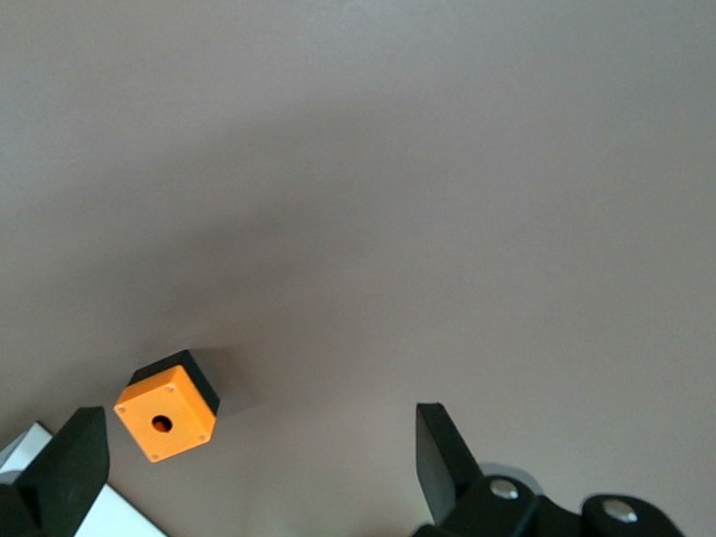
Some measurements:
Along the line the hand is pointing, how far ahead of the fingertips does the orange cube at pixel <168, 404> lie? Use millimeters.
About 344 millimeters along the axis.

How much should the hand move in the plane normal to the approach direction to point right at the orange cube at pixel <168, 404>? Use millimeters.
To center the orange cube at pixel <168, 404> on the tool axis, the gripper moves 113 millimeters to the left and 163 millimeters down.

